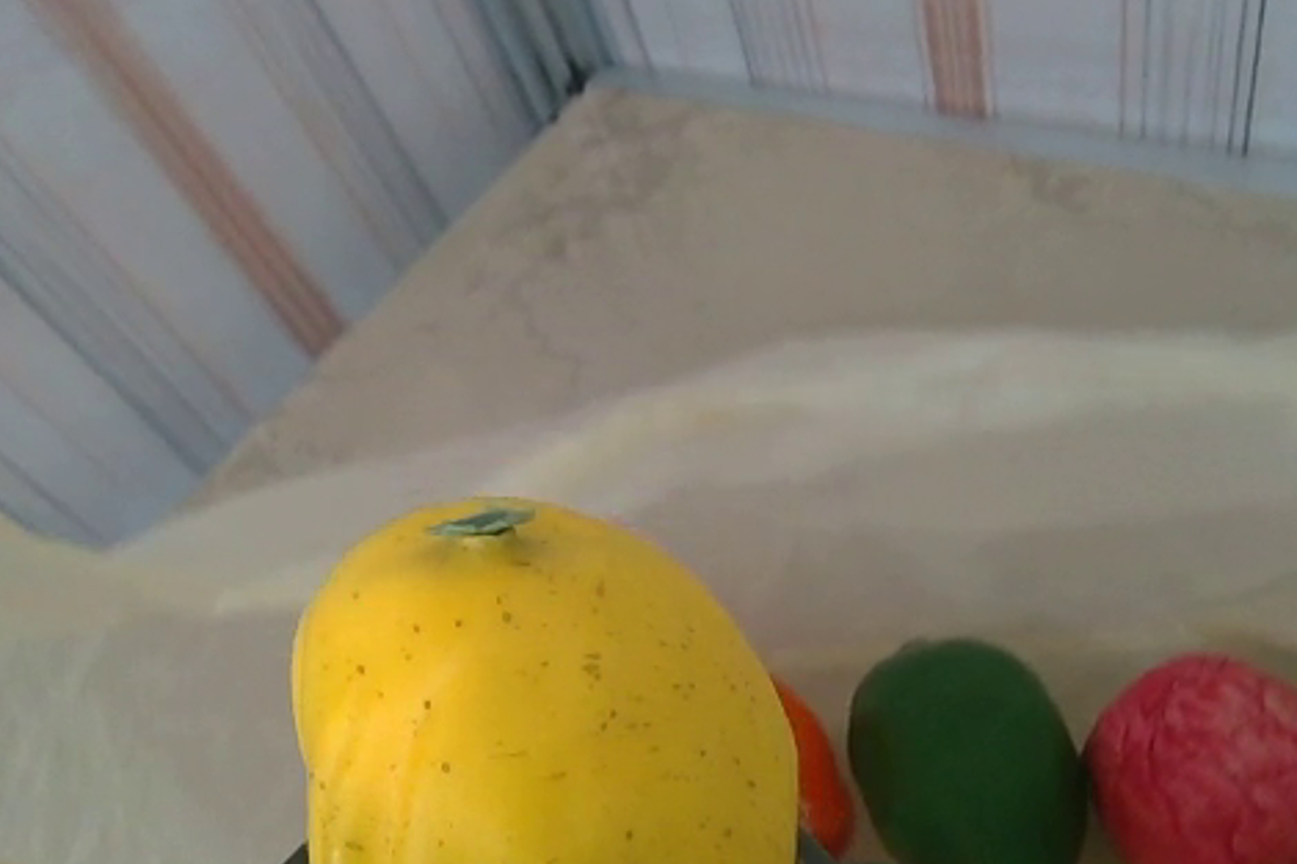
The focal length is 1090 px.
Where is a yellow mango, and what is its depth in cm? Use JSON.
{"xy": [547, 746], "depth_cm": 7.7}
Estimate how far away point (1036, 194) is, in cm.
50.0
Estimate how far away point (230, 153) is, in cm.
63.7
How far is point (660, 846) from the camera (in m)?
0.077
